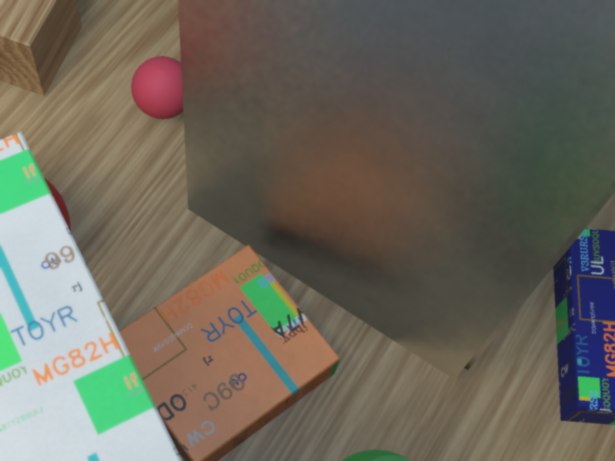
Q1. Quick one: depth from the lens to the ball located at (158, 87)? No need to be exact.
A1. 53 centimeters

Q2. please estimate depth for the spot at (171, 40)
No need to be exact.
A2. 58 centimeters

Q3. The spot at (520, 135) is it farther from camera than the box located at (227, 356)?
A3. no

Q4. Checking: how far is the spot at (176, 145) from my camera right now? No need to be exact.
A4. 55 centimeters

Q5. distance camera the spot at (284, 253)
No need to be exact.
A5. 51 centimeters

